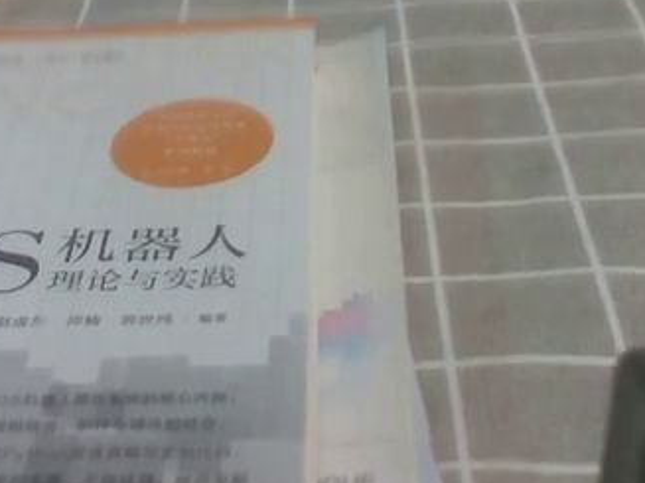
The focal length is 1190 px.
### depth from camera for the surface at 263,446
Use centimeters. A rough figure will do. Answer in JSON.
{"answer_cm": 27}

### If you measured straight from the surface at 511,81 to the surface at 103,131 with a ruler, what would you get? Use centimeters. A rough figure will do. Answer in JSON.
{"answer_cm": 18}

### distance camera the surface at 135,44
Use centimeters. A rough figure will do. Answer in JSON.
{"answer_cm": 43}

